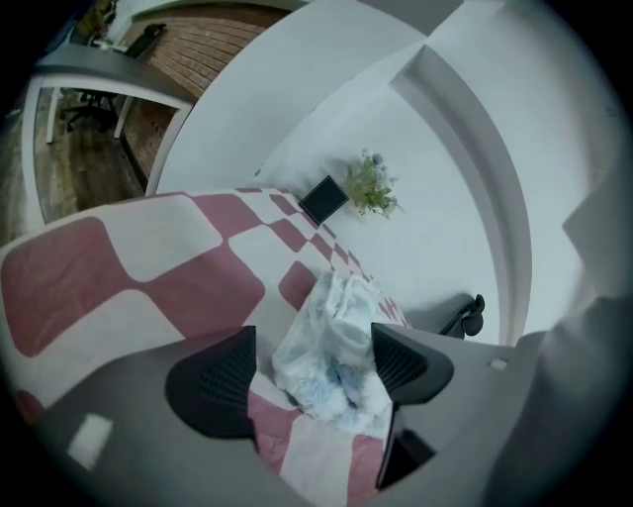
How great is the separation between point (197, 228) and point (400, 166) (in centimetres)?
63.0

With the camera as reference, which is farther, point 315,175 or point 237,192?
point 315,175

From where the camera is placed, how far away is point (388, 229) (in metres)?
0.567

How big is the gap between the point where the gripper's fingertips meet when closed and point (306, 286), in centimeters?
9.4

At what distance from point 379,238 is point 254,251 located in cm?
53.4

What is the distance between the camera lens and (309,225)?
385 millimetres

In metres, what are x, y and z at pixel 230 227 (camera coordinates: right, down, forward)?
(-0.100, -0.031, 0.158)

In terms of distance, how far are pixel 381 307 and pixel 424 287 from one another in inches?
16.10

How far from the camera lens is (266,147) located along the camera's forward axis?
34.8cm

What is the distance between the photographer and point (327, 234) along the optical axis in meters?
0.469

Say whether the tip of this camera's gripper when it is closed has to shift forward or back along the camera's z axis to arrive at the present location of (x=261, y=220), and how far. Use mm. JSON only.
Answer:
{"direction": "forward", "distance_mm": 110}

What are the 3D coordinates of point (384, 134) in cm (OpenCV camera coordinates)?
(24.7, -44.3, 43.7)

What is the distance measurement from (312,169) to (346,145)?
0.159 m

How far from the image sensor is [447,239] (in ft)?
1.770

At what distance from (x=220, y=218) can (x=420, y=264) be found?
0.741m

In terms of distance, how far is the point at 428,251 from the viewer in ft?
1.879

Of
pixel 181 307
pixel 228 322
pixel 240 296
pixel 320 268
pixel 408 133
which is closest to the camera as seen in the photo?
pixel 181 307

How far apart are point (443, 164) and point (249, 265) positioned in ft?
2.415

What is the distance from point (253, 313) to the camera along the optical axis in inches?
4.55

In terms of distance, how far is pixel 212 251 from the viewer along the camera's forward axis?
0.393 ft

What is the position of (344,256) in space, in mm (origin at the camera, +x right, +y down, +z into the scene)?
(84, 9, 452)

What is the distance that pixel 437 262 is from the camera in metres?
0.586

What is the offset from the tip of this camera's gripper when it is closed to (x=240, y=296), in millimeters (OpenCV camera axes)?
(-73, -17, 7)

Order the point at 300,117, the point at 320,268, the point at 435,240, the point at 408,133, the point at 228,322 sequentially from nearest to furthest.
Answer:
1. the point at 228,322
2. the point at 320,268
3. the point at 300,117
4. the point at 408,133
5. the point at 435,240

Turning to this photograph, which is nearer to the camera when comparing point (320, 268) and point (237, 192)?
point (237, 192)

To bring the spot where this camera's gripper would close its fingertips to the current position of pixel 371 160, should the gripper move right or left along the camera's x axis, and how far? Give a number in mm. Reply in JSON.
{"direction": "right", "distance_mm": 167}

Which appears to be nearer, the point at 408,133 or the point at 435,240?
the point at 408,133
